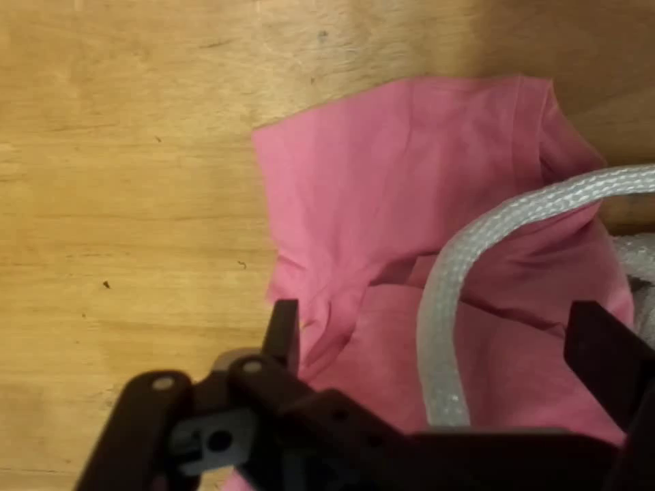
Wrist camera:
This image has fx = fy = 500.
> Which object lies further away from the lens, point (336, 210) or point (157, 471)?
Point (336, 210)
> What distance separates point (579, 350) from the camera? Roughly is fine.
15 centimeters
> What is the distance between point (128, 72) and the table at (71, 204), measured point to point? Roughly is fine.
8 centimeters
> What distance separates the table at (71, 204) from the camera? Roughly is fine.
29 centimeters
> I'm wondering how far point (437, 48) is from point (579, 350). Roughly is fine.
15 centimeters
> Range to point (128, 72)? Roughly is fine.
26 centimeters
